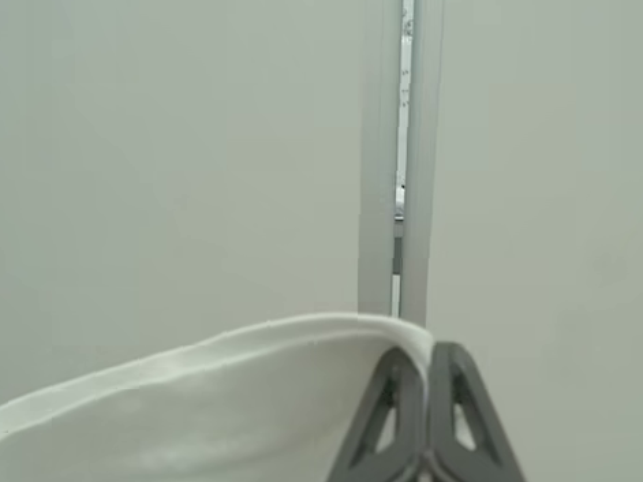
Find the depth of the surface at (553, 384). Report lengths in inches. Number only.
21.2
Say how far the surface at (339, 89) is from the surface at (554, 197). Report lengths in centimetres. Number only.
20.6
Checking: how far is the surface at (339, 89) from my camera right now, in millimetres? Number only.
595
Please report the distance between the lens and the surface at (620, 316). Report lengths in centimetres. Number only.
52.2
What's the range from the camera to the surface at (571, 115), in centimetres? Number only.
52.8
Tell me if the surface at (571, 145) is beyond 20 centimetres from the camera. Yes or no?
yes
